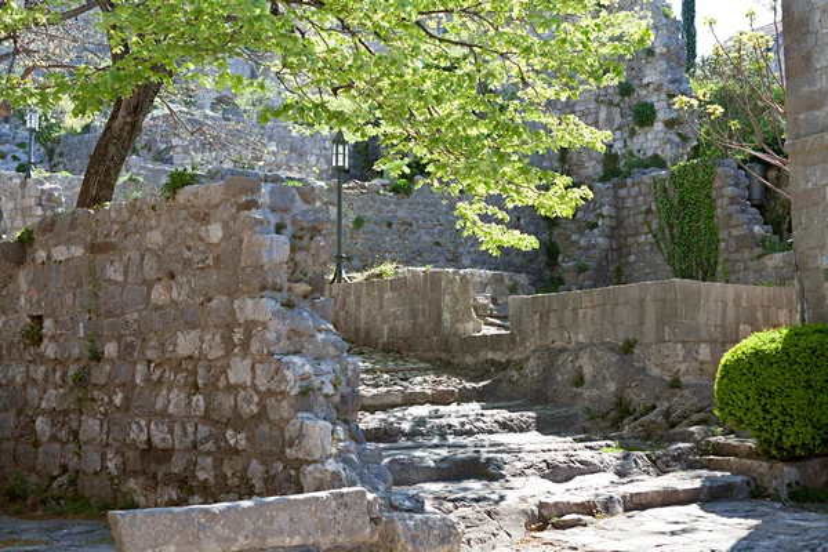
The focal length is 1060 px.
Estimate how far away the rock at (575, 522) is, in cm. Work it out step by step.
Opposite edges: (550, 524), (595, 518)
Actual size ≈ 32.6 cm
Apparent size = √((595 − 550)² + (524 − 518)²) = 45 px
Depth = focal length × actual size / apparent size = 1060 × 32.6 / 45 = 767.9 cm
